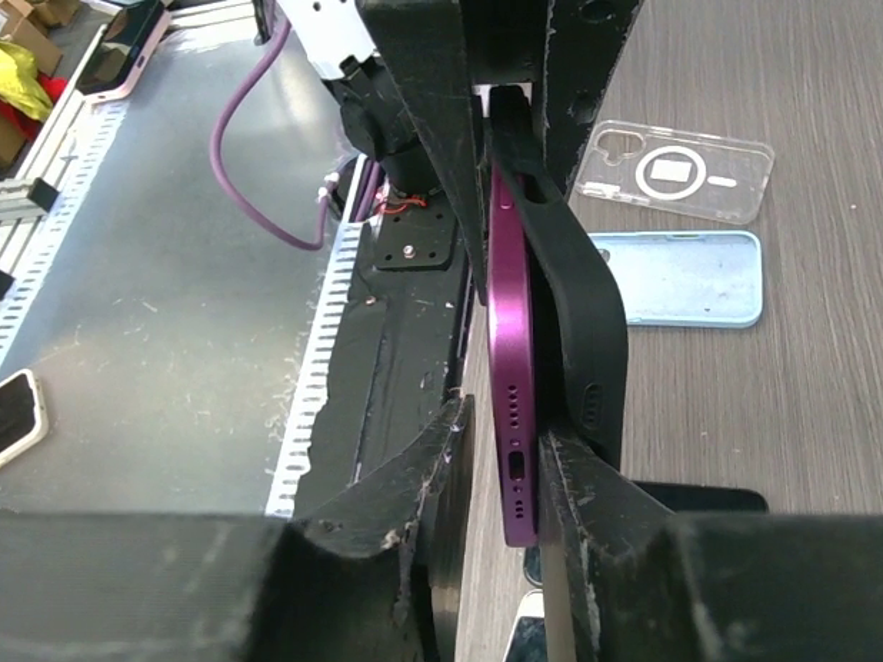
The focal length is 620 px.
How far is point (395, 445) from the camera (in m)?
0.46
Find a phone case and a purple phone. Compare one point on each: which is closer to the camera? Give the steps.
Phone case: at (685, 172), depth ≈ 50.4 cm
Purple phone: at (512, 371), depth ≈ 11.2 cm
Depths: 11.2 < 50.4
Closer: purple phone
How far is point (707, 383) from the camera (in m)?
0.42
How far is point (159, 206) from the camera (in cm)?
64.2
